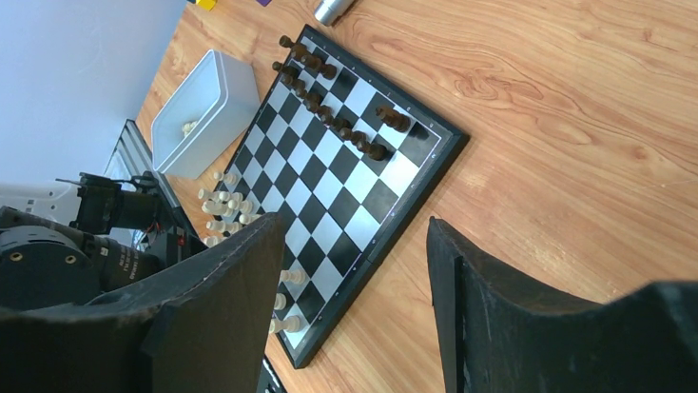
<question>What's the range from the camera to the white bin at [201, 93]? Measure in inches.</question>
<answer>24.4in.</answer>
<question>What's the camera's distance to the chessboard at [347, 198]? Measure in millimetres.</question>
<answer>Somewhere near 405mm.</answer>
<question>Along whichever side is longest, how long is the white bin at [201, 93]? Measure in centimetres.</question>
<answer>Looks like 20.4cm.</answer>
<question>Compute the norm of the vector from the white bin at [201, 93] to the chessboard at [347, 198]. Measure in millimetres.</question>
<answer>It comes to 350mm.</answer>
